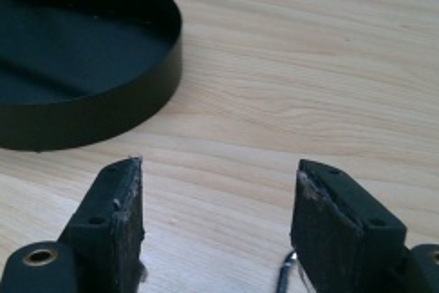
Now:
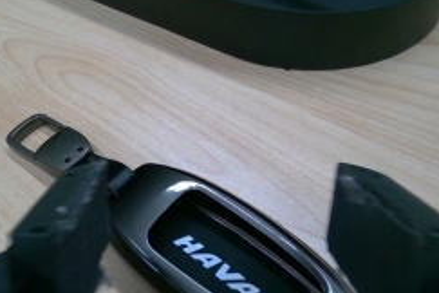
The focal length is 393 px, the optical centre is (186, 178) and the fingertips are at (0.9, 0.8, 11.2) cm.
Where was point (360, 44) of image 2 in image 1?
[100, 122]
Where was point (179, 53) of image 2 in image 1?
out of view
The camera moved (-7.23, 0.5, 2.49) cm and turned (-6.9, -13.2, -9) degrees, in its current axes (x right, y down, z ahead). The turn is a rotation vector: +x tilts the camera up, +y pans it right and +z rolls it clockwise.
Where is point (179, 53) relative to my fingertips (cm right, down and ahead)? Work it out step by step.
In image 1: out of view, so can't triangulate
Depth by eye ≈ 20.1 cm
Right of the camera = (x - centre x) * depth / focal length = (179 - 186) * 20.1 / 393 = -0.4 cm
Down from the camera = (y - centre y) * depth / focal length = (53 - 178) * 20.1 / 393 = -6.4 cm
Offset = (right, down, depth) - fingertips = (-0.4, -6.4, 20.1) - (0.9, 0.8, 11.2) = (-1.3, -7.2, 8.9) cm
Between the fingers? no
